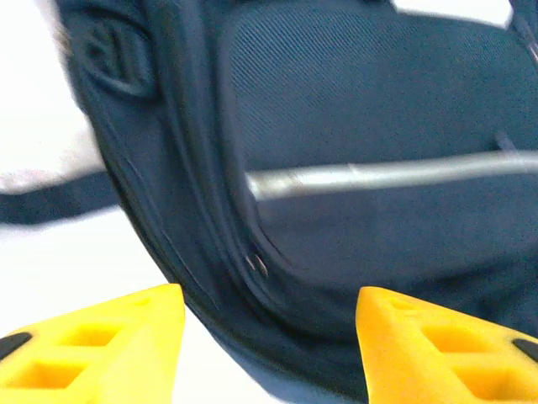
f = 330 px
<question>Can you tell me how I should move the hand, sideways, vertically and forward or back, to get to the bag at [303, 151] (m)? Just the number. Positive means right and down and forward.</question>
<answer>[+0.015, -0.016, +0.080]</answer>
